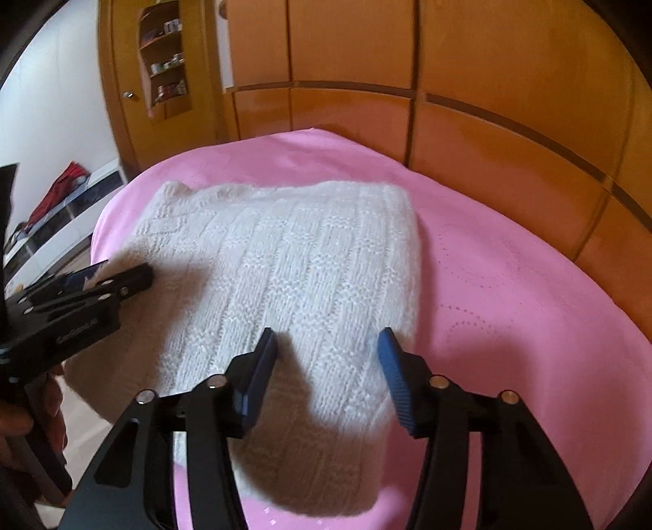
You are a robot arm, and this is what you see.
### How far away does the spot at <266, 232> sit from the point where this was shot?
It's roughly 127 mm from the lens.

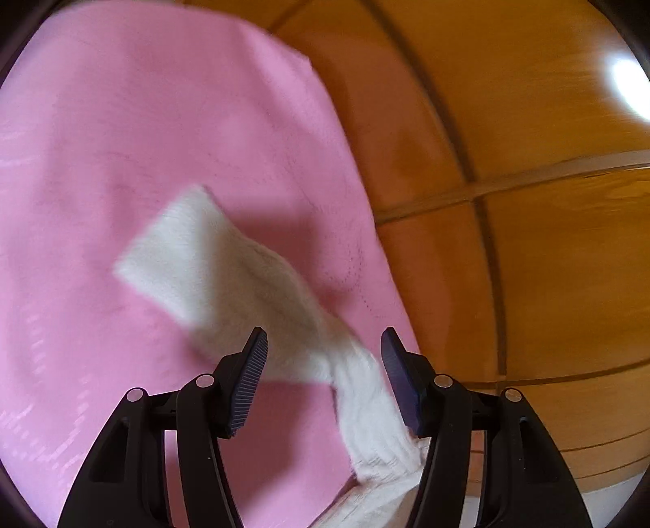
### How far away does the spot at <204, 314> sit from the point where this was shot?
It's roughly 157 mm from the lens.

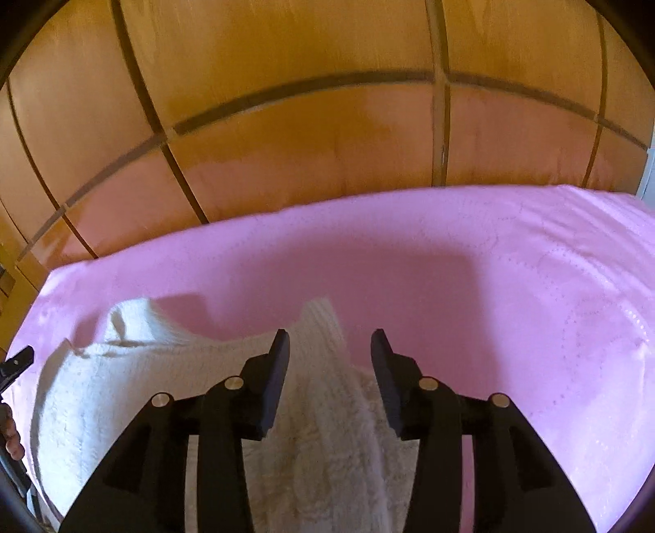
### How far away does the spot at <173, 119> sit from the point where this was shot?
It's roughly 251 mm from the lens.

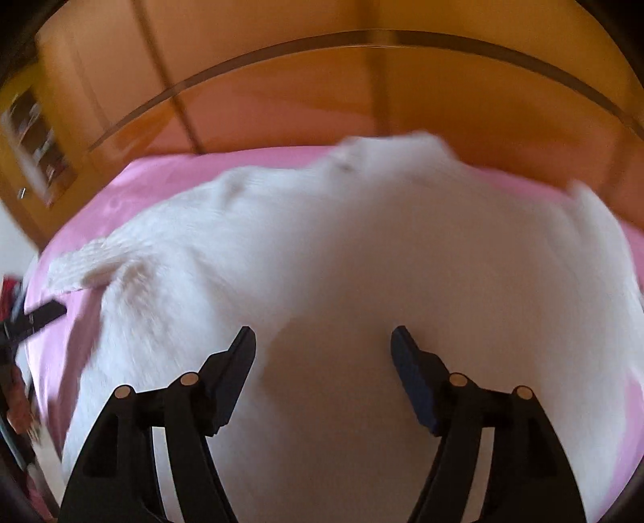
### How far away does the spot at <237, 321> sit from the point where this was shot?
It's roughly 152 mm from the lens.

